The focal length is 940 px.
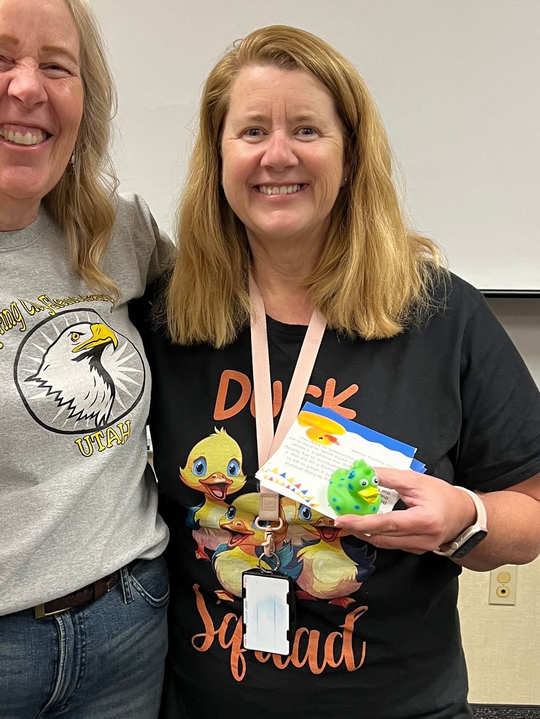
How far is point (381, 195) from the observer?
1.27 metres

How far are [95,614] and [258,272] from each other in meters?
0.51

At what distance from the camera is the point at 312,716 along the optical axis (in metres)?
1.15

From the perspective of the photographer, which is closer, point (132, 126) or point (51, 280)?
point (51, 280)

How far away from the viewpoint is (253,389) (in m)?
1.22

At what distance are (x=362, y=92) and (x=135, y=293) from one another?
401 mm

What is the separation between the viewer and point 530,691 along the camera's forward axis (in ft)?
9.33

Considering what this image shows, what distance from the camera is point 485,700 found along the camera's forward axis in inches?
112

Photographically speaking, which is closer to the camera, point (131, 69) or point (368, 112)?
point (368, 112)

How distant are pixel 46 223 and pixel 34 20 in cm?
25

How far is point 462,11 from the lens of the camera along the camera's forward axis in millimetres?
2601

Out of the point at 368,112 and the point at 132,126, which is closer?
the point at 368,112

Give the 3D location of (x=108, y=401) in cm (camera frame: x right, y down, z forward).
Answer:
(-20, 5, 115)

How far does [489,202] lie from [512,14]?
0.49 metres

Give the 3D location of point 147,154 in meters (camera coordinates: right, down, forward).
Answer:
(-0.34, -0.57, 2.61)

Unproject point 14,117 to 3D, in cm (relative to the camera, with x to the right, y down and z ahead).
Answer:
(-30, -29, 110)

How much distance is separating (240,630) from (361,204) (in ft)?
1.89

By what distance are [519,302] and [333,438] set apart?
173 cm

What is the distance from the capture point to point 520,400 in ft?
4.01

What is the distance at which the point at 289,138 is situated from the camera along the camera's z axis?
1212 mm

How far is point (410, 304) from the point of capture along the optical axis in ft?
4.04
